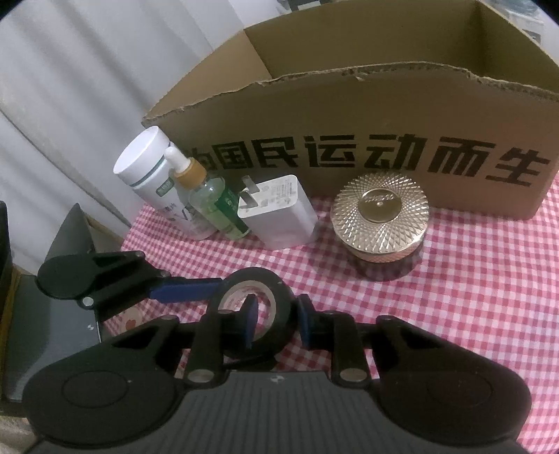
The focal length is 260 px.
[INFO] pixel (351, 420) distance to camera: 1.7 inches
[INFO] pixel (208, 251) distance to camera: 9.3 inches
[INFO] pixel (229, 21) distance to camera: 39.3 inches
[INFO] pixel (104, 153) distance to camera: 36.4 inches
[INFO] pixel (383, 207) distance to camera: 5.2 inches
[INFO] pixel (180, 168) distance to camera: 6.6 inches
